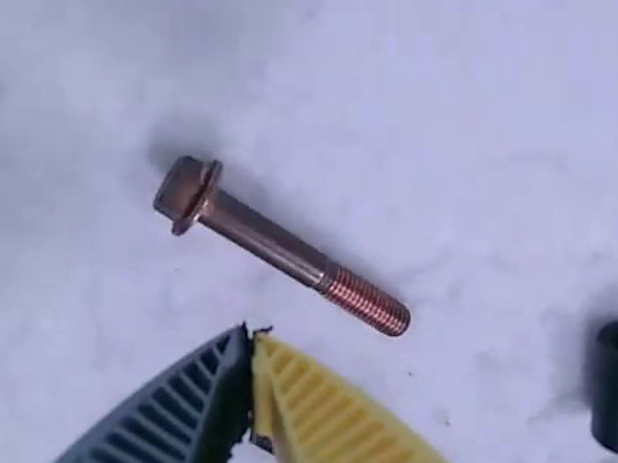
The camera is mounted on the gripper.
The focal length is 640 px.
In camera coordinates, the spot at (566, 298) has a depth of 0.181 m.
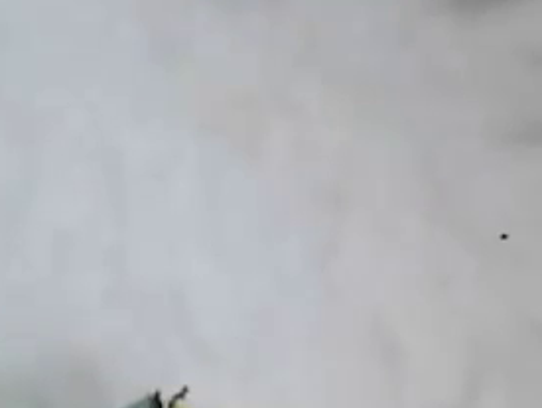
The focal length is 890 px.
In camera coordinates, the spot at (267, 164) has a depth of 0.147 m.
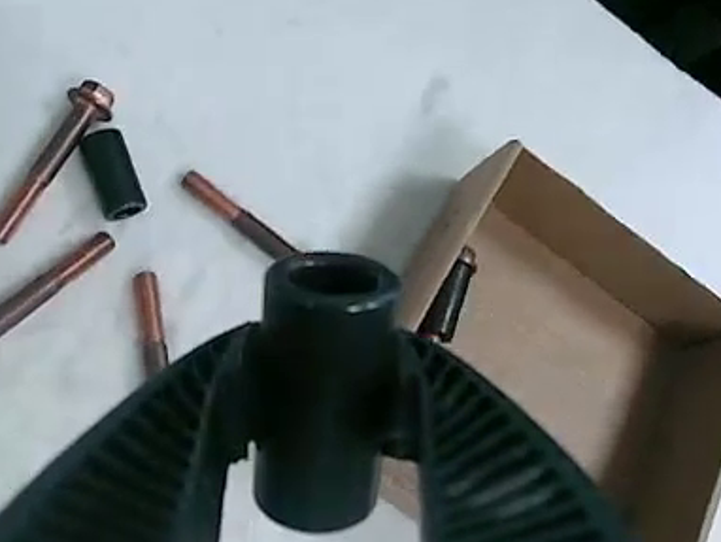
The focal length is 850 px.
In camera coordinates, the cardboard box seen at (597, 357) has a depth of 0.410 m.
